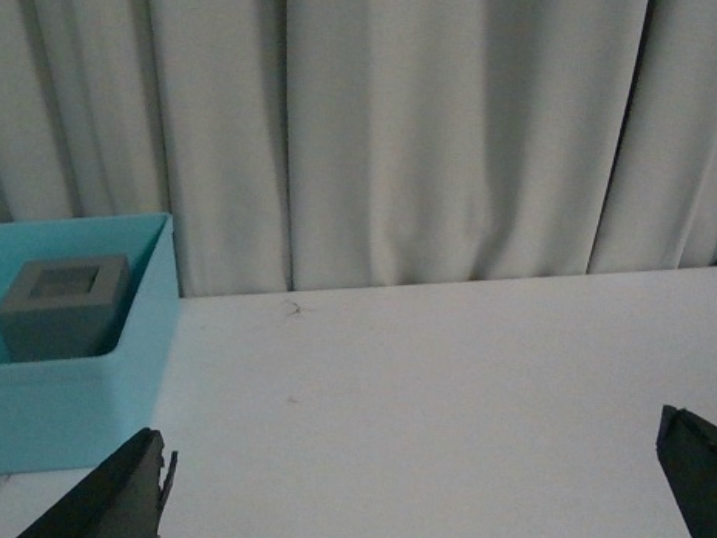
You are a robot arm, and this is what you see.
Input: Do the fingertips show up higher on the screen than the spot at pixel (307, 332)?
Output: No.
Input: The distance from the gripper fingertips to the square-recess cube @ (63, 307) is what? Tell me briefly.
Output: Something like 448 millimeters.
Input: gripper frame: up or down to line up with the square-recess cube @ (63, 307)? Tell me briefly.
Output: It's down.
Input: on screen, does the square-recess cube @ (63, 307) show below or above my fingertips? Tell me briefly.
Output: The square-recess cube @ (63, 307) appears above the fingertips in the photo.
